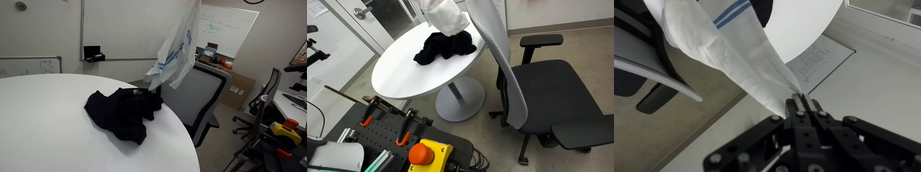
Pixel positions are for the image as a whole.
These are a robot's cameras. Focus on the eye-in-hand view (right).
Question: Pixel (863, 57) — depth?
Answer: 1507 millimetres

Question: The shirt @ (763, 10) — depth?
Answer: 693 millimetres

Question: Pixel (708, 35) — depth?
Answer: 204 millimetres

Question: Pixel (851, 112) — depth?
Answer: 1383 millimetres

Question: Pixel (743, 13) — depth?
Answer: 205 millimetres

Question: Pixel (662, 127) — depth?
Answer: 1629 millimetres

